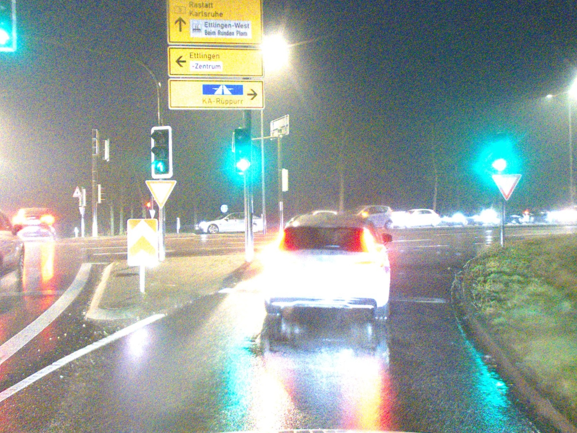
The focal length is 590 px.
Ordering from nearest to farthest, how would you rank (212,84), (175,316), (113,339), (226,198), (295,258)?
(113,339) < (295,258) < (175,316) < (212,84) < (226,198)

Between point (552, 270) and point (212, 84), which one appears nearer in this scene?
point (552, 270)

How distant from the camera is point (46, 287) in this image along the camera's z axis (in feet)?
39.3

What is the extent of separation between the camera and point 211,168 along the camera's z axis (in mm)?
61667

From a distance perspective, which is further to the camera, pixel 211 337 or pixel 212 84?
pixel 212 84

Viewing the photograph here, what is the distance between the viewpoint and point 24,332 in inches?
291

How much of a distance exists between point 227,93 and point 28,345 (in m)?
9.87

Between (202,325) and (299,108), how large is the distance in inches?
349

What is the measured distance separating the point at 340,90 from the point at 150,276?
42.6 m

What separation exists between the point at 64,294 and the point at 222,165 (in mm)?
51490

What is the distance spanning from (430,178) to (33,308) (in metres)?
49.8

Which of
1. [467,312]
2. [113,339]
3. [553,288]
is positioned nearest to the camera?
[113,339]

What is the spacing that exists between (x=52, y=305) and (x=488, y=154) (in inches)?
518

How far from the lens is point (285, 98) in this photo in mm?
15766

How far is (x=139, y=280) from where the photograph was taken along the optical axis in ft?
37.9

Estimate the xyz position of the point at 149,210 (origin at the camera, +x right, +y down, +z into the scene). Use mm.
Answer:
(-11859, -475, 50157)

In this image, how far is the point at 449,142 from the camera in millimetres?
68292

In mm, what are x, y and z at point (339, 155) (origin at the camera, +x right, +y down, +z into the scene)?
(4567, -5185, 52337)

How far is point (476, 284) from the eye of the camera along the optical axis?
10668mm

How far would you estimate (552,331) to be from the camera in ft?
22.2

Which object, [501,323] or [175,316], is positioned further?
[175,316]

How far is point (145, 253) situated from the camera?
10.0 m

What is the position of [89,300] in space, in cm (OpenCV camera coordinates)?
(-338, 136, 1002)
